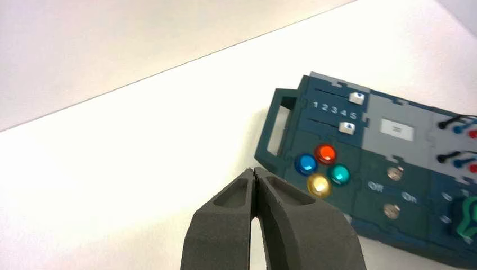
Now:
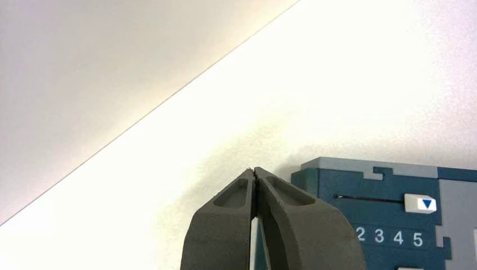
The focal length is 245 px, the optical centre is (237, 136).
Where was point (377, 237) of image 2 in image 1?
[333, 110]
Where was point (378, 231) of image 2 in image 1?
[334, 108]
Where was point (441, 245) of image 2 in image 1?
[364, 120]
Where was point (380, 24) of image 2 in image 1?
[362, 36]
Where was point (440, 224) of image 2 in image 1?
[366, 111]
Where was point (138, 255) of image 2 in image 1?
[191, 123]
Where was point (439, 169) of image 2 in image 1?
[371, 90]
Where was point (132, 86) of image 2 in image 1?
[215, 26]
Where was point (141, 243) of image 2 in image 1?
[194, 117]
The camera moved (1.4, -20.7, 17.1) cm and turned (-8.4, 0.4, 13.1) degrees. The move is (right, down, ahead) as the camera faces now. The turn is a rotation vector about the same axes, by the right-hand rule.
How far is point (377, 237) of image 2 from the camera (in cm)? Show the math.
Match in image 1: (333, 110)
Lens distortion: small
Without the rotation = (333, 110) rotated by (8.4, -0.4, -13.1) degrees = (321, 51)
Shift in y = 51 - 237 = -186 px
Pixels from centre = 51 - 136 = -85 px
Depth = (focal length · move down - pixels from centre · move ahead) / shift = (245 · (-20.7) - (-85) · 17.1) / (-186) = (-5071.5 - (-1453.5)) / (-186) = -3618 / (-186) = 19.5 cm
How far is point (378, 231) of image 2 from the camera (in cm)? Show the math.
Match in image 1: (334, 108)
Lens distortion: small
Without the rotation = (334, 108) rotated by (8.4, -0.4, -13.1) degrees = (322, 49)
Shift in y = 49 - 231 = -182 px
Pixels from centre = 49 - 136 = -87 px
Depth = (focal length · move down - pixels from centre · move ahead) / shift = (245 · (-20.7) - (-87) · 17.1) / (-182) = (-5071.5 - (-1487.7)) / (-182) = -3583.8 / (-182) = 19.7 cm
